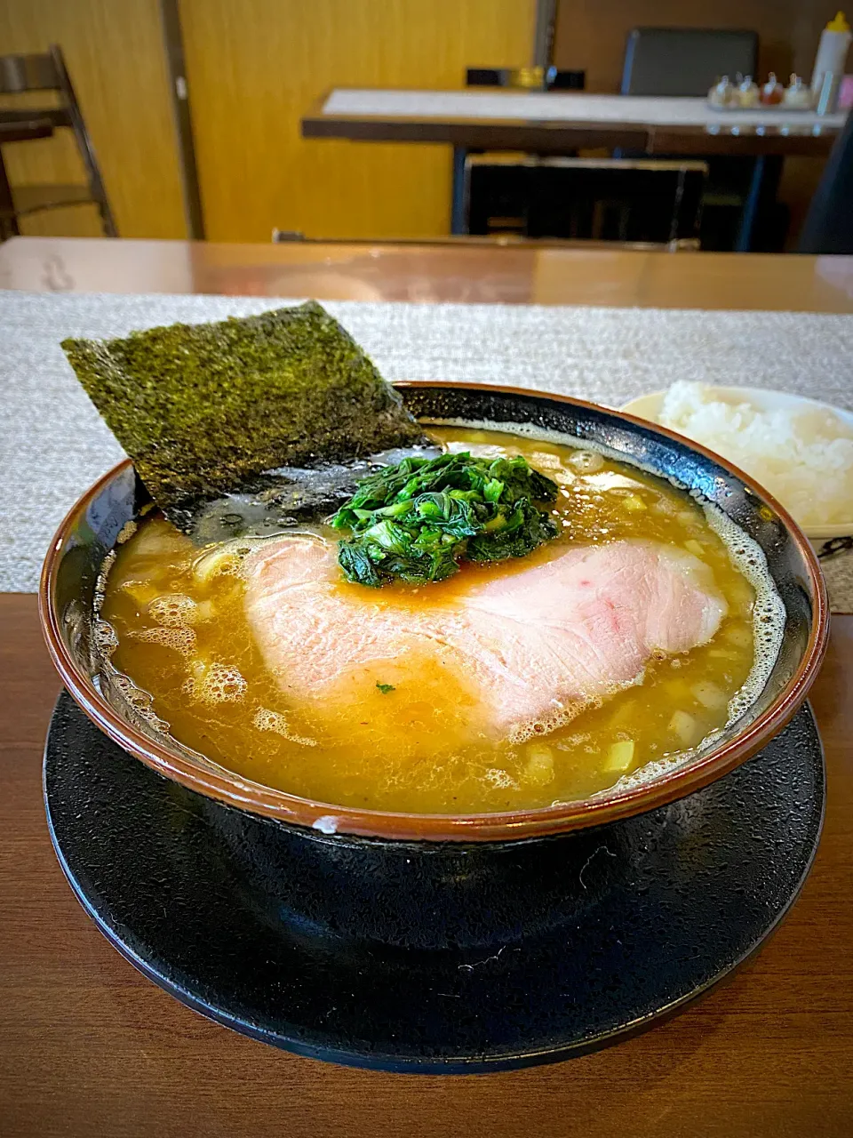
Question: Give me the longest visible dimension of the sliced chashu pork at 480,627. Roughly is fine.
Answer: 14cm.

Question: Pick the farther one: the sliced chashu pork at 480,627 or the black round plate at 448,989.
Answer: The sliced chashu pork.

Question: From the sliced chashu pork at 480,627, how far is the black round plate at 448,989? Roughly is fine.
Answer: 11cm.

